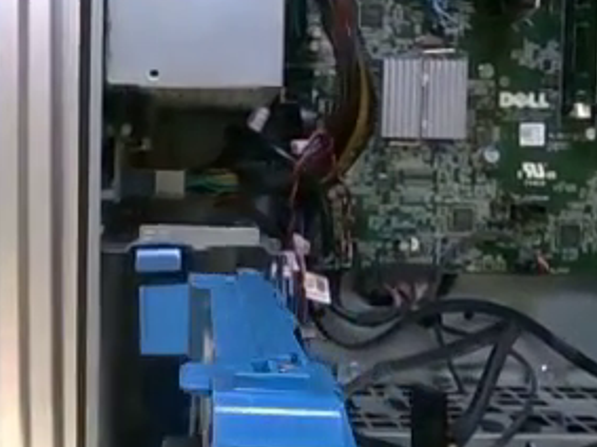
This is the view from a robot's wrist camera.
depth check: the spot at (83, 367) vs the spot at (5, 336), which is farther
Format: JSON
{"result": "spot at (5, 336)"}
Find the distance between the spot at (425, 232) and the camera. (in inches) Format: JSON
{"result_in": 18}
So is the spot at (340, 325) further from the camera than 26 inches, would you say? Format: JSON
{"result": false}
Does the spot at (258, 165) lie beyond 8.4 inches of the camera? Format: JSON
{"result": true}
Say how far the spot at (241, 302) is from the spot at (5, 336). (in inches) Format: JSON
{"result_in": 12}
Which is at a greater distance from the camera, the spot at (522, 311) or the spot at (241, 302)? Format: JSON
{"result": "spot at (522, 311)"}
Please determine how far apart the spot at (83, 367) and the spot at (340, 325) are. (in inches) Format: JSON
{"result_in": 8}
